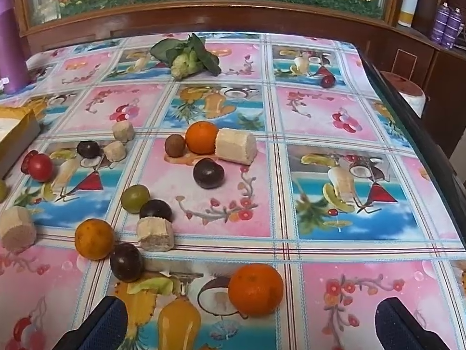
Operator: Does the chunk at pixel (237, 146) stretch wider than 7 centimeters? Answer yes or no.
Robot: No.
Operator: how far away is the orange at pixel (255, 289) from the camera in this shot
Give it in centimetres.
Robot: 17.5 centimeters.
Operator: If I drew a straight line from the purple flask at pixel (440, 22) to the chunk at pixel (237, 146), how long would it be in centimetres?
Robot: 137.2 centimeters.
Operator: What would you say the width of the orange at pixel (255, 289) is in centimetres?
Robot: 3.5 centimeters.
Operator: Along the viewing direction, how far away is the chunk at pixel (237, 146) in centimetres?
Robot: 27.2 centimeters.
